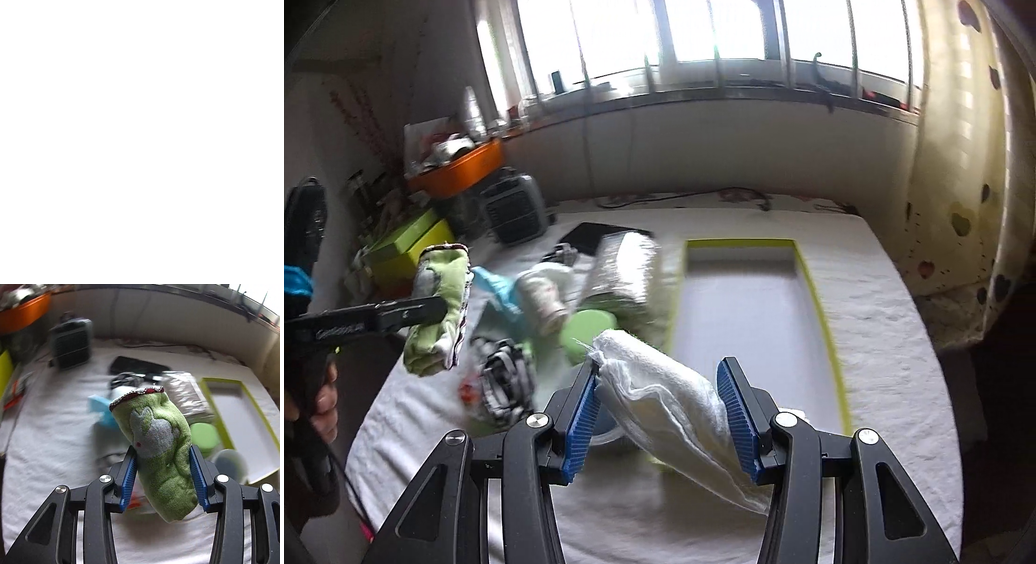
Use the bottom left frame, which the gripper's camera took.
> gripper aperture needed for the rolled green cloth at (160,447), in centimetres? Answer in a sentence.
To grasp the rolled green cloth at (160,447), the gripper must open about 4.4 cm.
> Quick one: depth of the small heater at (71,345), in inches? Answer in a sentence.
Relative to the camera, the small heater at (71,345) sits at a depth of 12.0 in.
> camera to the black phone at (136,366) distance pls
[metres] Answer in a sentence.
The distance between the lens and the black phone at (136,366) is 0.396 m.
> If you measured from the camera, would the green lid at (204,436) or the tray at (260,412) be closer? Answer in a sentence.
Between the green lid at (204,436) and the tray at (260,412), the one closer to the camera is the green lid.
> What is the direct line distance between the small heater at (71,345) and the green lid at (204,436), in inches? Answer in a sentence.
distance from the small heater at (71,345) to the green lid at (204,436) is roughly 14.1 in
